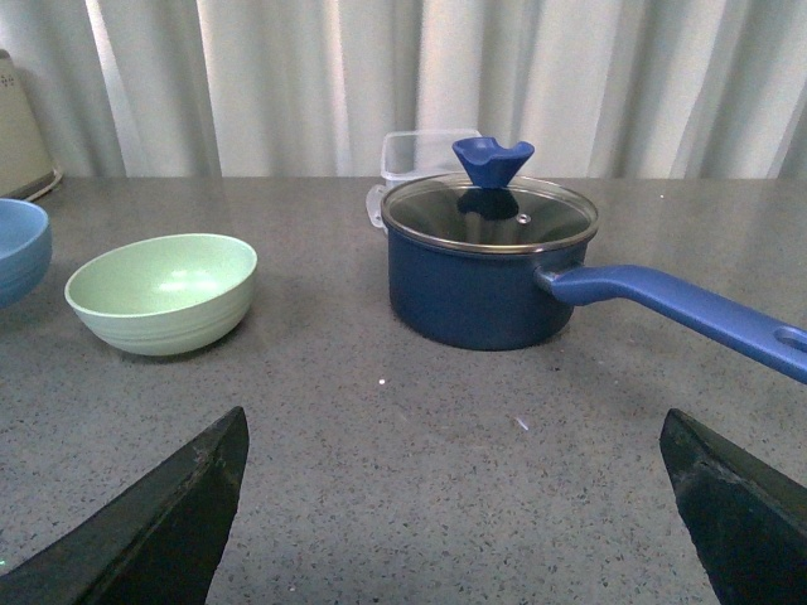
Query: Is the blue bowl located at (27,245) located on the left relative to the gripper in this image? Reply YES or NO.
Result: YES
Query: At what distance from the camera does the blue bowl appear? Roughly is fine. Answer in a sentence.
Result: The camera's distance to the blue bowl comes out to 36 cm.
